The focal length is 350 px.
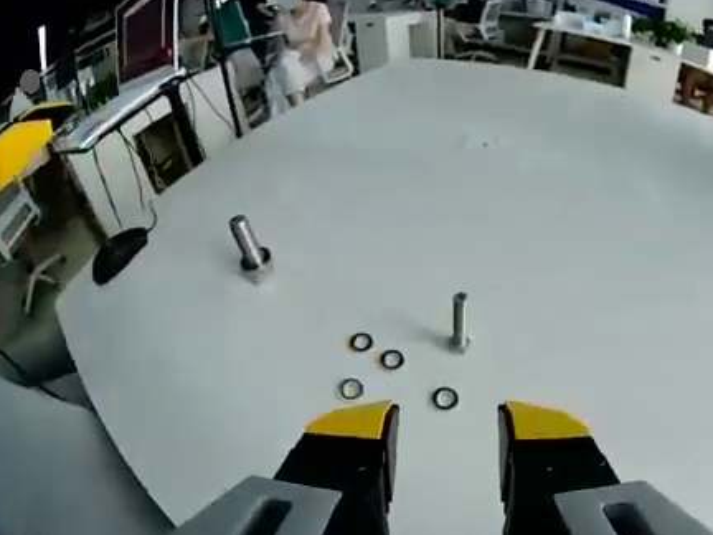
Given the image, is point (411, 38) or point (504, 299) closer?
point (504, 299)

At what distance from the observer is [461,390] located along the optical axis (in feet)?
0.746

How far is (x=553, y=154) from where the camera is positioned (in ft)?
1.410

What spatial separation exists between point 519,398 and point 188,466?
0.256m

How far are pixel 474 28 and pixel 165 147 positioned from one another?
370.8 centimetres

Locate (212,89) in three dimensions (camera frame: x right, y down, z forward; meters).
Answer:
(-0.948, -1.039, 1.819)

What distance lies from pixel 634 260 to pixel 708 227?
0.165 meters

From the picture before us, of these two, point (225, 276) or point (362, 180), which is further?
point (362, 180)

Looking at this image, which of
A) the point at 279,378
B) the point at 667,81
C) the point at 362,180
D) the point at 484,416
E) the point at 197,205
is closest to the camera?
the point at 484,416

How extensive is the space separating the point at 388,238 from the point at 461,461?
228 mm

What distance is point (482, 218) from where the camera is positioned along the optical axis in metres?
0.352

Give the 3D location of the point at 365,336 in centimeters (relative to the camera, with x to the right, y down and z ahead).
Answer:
(0.6, 5.5, 27.7)

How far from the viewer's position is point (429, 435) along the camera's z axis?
21.0 cm

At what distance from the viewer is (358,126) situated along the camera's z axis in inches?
23.24

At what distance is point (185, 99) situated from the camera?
171.1 centimetres

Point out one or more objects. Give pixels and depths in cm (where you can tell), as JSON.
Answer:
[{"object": "thicker bolt", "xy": [248, 246], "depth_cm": 32.3}, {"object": "seated person", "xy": [304, 25], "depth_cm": 189.9}, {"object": "short threaded stud", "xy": [458, 319], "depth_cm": 22.3}, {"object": "white table", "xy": [624, 273], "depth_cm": 26.0}, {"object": "monitor", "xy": [146, 25]}]

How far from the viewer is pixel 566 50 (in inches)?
129.89

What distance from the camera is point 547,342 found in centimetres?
23.5
